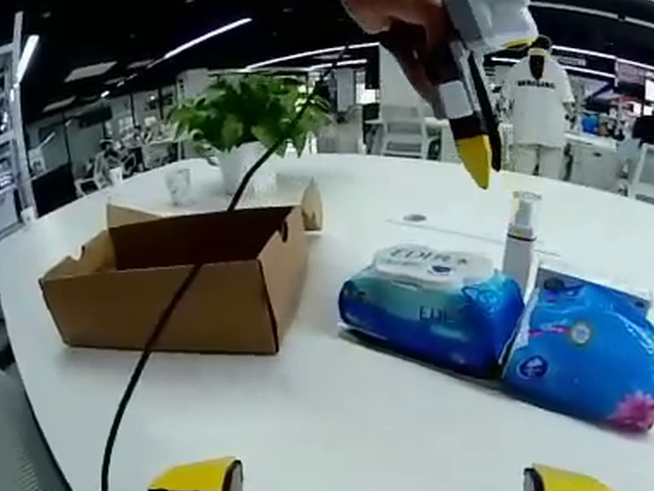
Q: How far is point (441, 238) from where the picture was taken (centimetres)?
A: Approx. 52.2 centimetres.
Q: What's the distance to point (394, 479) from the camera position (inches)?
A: Approx. 7.1 inches.
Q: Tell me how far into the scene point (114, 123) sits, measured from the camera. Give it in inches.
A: Approx. 221.7 inches.
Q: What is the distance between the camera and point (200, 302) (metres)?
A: Approx. 0.296 metres.
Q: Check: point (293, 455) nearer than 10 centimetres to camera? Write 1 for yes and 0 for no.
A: 0
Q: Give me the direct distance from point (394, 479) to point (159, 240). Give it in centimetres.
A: Approx. 40.6 centimetres.
